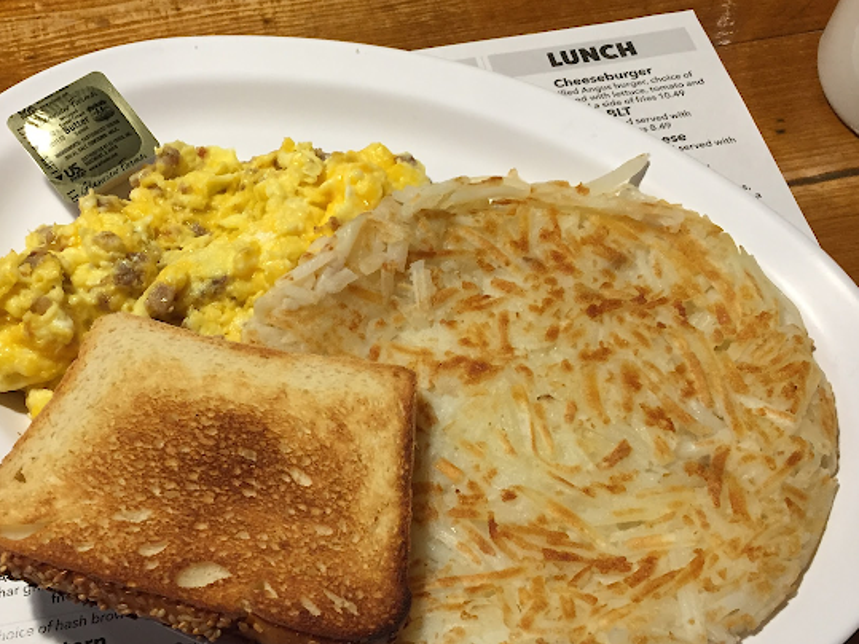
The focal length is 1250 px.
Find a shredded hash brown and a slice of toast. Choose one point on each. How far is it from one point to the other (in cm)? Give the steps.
Shredded hash brown: pixel (580, 424), depth ≈ 33.7 cm
Slice of toast: pixel (215, 490), depth ≈ 31.6 cm
Gap across the image ≈ 9.7 cm
Depth gap = 33.7 − 31.6 = 2.1 cm
Straight-line distance = √(gap across the image² + depth gap²) = √(9.7² + 2.1²) = 9.9 cm
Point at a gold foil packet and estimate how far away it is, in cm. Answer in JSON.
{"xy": [85, 136], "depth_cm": 38.5}
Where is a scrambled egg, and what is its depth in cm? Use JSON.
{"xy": [158, 254], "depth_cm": 36.5}
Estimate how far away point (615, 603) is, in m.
0.31
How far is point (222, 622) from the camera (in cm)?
30.2
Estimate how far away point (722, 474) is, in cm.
32.9
